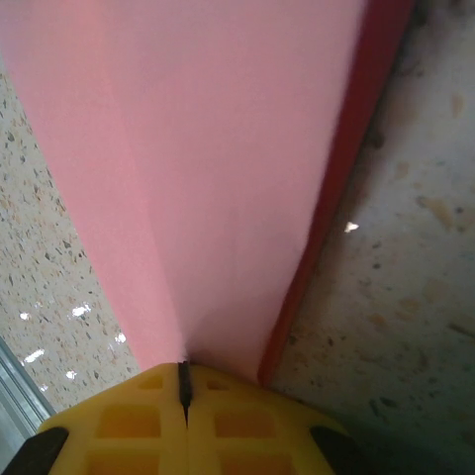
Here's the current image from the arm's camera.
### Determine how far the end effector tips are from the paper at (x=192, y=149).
Estimated at 0.057 meters.

